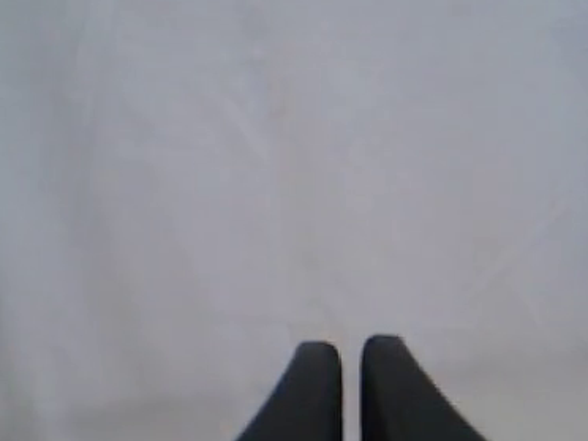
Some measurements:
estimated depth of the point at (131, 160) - 72 centimeters
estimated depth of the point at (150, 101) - 70 centimeters
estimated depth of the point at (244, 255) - 73 centimeters
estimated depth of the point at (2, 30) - 70 centimeters
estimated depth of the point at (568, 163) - 66 centimeters
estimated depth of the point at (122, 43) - 69 centimeters
